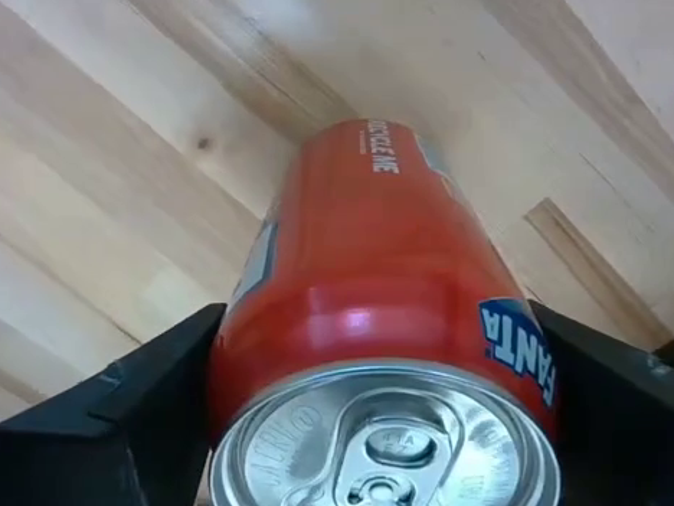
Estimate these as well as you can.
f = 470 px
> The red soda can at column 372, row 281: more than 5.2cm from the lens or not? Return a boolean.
True
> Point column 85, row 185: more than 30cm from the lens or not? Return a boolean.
False
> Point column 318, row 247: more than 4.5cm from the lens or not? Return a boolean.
True
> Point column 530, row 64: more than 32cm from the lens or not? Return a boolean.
False
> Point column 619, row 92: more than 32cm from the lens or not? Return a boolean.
False
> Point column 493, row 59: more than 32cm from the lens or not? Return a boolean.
False
